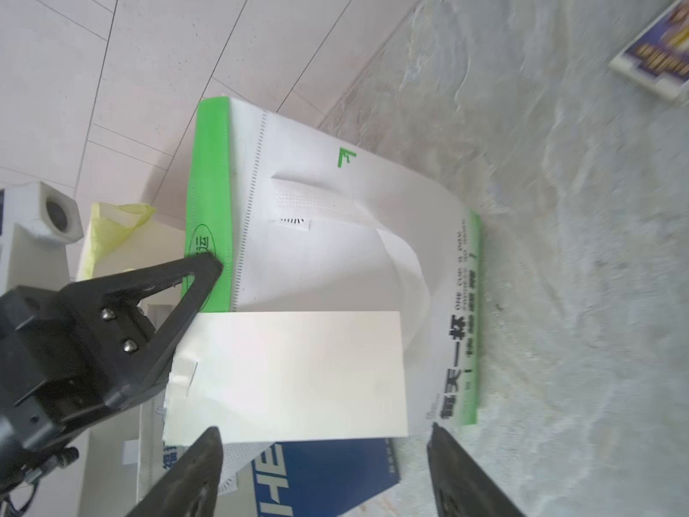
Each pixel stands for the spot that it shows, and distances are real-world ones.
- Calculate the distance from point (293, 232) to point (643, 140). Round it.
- 30 centimetres
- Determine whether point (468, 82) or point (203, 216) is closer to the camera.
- point (203, 216)
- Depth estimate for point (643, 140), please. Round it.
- 27 centimetres
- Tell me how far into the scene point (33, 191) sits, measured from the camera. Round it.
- 16 centimetres
